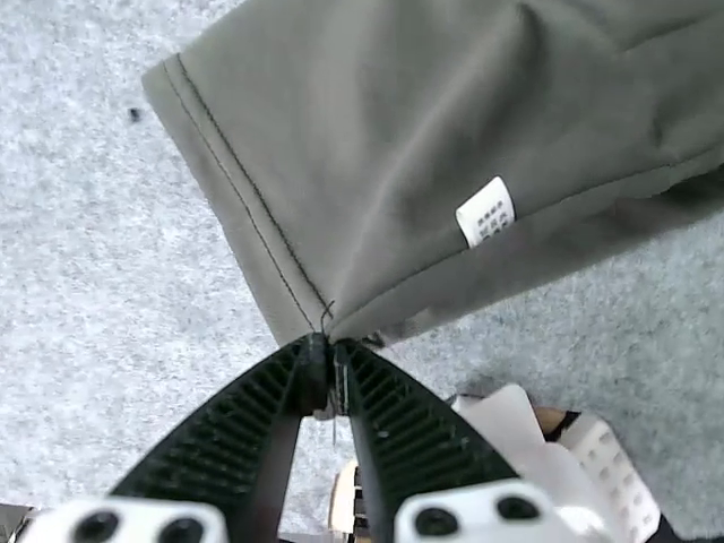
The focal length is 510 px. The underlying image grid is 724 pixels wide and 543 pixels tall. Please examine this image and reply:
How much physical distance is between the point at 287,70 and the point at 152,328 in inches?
5.24

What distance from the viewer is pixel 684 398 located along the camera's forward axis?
0.21 meters

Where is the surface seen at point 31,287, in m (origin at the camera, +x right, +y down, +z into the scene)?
(-0.151, 0.011, 0.246)

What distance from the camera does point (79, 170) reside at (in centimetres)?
22.7

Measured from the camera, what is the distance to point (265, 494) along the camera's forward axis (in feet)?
0.28

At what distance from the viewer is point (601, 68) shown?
0.609 feet

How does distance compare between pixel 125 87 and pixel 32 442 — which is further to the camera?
pixel 32 442

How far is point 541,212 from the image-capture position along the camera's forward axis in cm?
19.2

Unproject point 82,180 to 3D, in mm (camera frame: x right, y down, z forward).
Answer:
(-118, -37, 229)

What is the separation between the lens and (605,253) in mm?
197

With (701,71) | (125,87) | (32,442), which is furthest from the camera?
(32,442)

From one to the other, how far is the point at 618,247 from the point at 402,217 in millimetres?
83

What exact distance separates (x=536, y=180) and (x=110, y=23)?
0.18 m

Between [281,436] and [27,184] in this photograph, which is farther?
[27,184]

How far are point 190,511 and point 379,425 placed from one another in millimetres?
36

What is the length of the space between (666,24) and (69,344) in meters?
0.29

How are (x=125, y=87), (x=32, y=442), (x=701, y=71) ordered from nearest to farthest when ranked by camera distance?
(x=701, y=71) → (x=125, y=87) → (x=32, y=442)

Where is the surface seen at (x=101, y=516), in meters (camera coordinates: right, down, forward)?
(-0.034, 0.035, 0.072)

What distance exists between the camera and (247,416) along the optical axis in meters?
0.10

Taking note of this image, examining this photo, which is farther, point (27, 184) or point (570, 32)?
point (27, 184)

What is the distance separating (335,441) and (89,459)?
131 mm

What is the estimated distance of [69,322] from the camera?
249 mm

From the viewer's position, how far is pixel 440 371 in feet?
0.75
